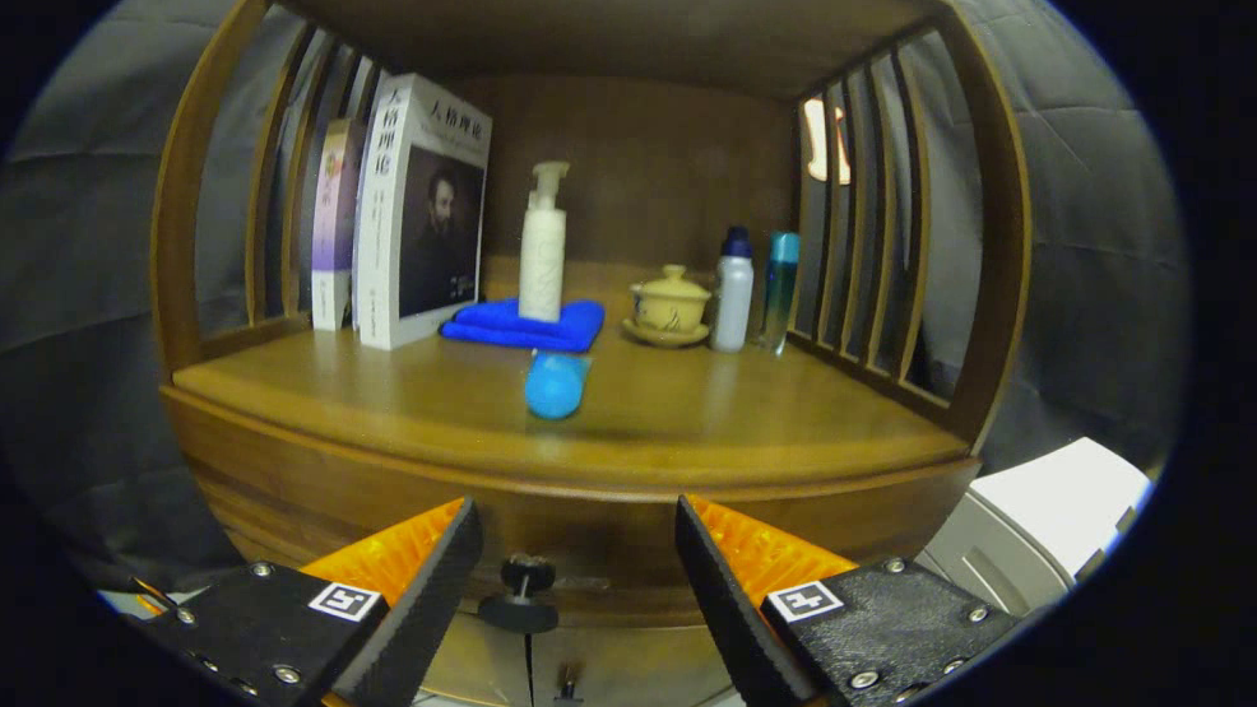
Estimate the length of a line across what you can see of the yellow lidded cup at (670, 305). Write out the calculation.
Physical size ≈ 7.1 cm
Edges: (632, 302), (705, 309)
Size in pixels = sqrt((705 - 632)^2 + (309 - 302)^2) = 73 px
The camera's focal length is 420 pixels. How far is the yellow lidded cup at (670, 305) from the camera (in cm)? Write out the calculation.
Depth = focal length * physical size / size in pixels = 420 * 7.1 / 73 = 40.8 cm
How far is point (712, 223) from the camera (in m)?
0.483
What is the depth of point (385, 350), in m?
0.311
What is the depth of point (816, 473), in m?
0.164
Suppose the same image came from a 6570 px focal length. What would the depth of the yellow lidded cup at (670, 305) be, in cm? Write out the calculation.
Depth = focal length * physical size / size in pixels = 6570 * 7.1 / 73 = 639.0 cm
